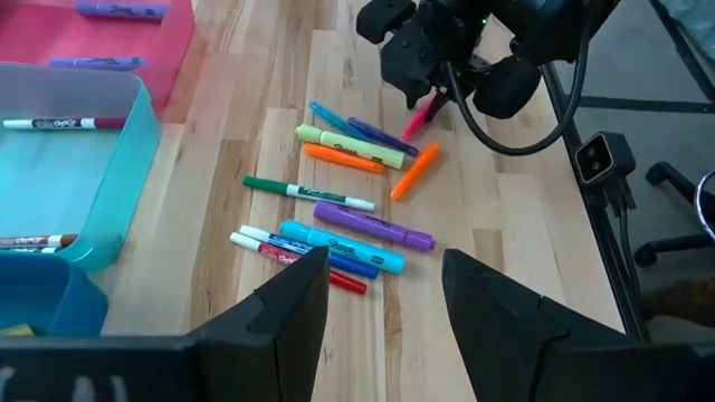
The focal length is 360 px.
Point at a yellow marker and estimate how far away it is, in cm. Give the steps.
Location: (311, 134)
Opposite edges: (296, 129), (402, 161)
Size in pixels = sqrt((402 - 296)**2 + (161 - 129)**2) = 111 px
Physical size ~ 12.1 cm
Distance = focal length * physical size / size in pixels = 360 * 12.1 / 111 = 39.2 cm
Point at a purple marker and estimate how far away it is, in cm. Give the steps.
Location: (329, 212)
Opposite edges: (315, 207), (435, 246)
Size in pixels = sqrt((435 - 315)**2 + (246 - 207)**2) = 126 px
Physical size ~ 12.1 cm
Distance = focal length * physical size / size in pixels = 360 * 12.1 / 126 = 34.6 cm
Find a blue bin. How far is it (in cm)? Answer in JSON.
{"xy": [63, 306], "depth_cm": 24.7}
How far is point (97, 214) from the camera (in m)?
0.290
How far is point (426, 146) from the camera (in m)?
0.417
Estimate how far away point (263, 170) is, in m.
0.387
